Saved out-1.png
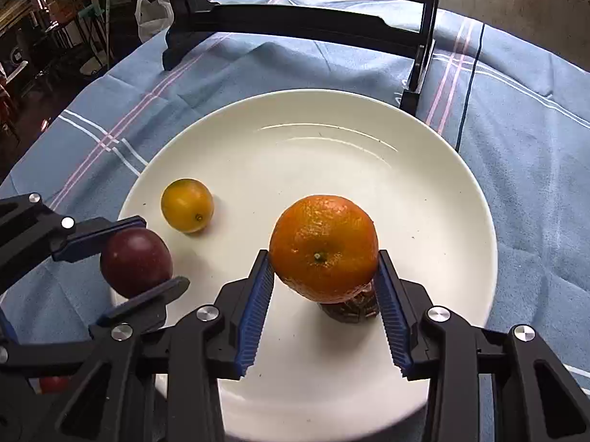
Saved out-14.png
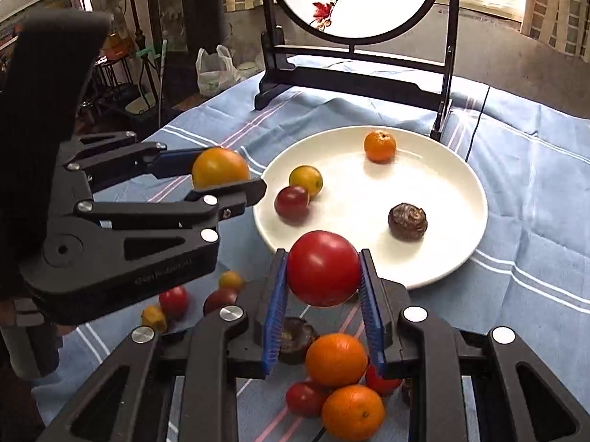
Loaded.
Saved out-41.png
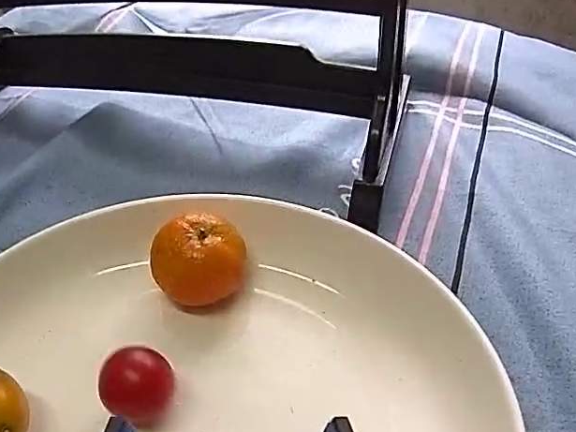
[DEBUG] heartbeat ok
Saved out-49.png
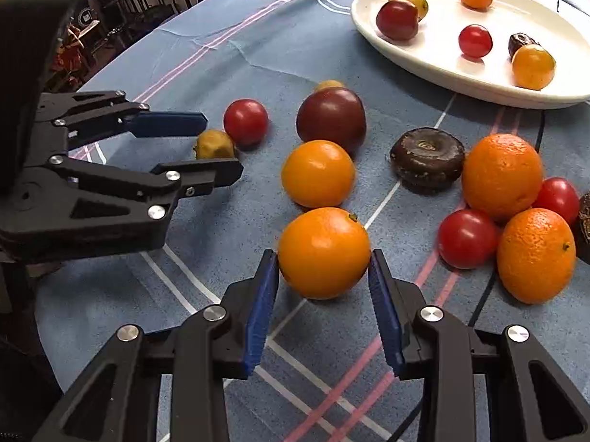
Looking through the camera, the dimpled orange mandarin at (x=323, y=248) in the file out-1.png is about 101 mm away.
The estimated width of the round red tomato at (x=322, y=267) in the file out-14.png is 28 mm.
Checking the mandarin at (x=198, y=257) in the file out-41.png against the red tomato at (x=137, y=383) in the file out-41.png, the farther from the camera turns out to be the mandarin.
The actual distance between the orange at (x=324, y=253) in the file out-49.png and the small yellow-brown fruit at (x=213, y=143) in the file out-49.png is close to 108 mm.
